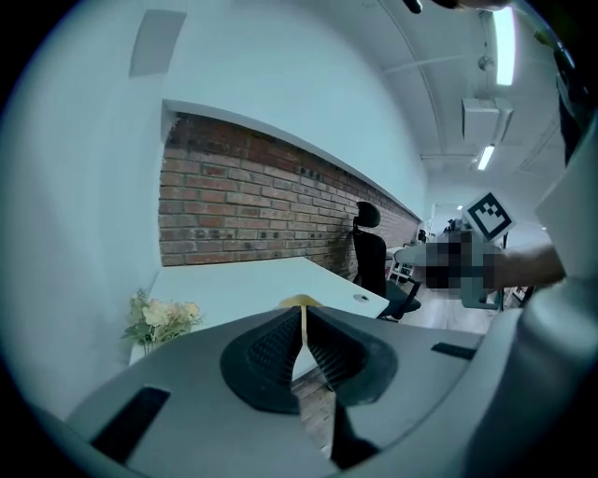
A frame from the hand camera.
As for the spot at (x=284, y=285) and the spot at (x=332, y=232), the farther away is the spot at (x=332, y=232).
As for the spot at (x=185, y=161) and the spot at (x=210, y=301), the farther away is the spot at (x=185, y=161).
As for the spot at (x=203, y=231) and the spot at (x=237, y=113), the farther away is the spot at (x=203, y=231).
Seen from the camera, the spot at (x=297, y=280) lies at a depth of 62.6 cm.
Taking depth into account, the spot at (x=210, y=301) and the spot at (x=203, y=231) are 34.5 cm apart.
